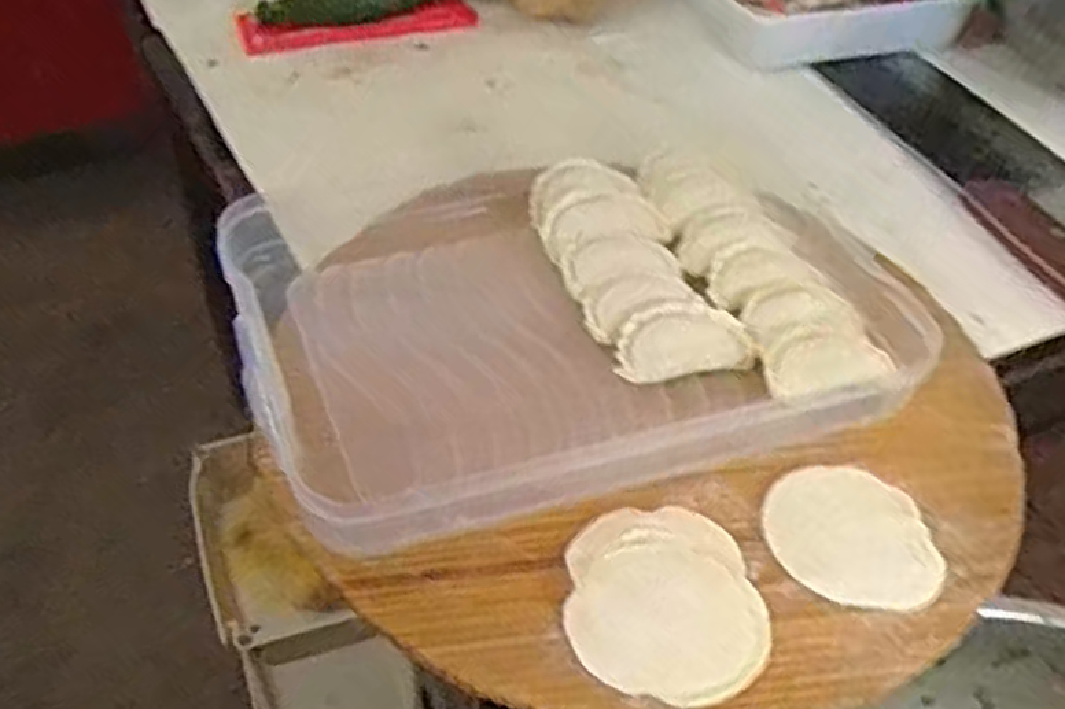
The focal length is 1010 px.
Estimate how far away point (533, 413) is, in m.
0.495
